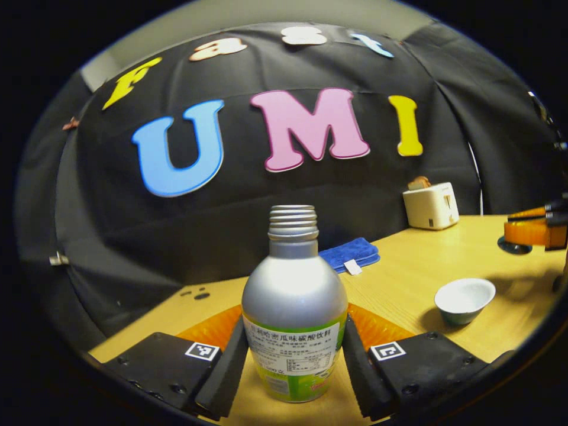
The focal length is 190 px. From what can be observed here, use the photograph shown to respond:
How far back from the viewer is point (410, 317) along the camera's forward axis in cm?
16.9

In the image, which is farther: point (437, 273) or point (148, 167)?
point (148, 167)

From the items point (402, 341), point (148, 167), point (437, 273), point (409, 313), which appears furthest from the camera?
point (148, 167)

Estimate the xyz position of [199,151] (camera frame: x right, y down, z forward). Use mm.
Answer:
(-230, -188, 449)

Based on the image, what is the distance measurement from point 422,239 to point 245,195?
0.537 meters

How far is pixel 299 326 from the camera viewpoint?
0.073 m

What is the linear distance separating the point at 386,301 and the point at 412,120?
28.32 inches

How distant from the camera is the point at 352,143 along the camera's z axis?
50.7 cm

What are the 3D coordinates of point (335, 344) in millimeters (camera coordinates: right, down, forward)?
(29, 87, 82)

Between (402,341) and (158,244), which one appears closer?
(402,341)

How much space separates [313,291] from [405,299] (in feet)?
0.786

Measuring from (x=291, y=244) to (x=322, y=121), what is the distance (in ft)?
1.703

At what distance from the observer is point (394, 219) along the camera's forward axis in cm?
58.2

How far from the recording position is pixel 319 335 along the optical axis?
75mm

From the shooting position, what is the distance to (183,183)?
1.480 feet

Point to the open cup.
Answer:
(464, 299)

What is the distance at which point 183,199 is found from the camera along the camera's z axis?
464 mm

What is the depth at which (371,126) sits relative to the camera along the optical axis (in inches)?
20.83

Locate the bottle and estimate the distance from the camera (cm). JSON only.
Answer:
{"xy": [293, 307], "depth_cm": 7.7}
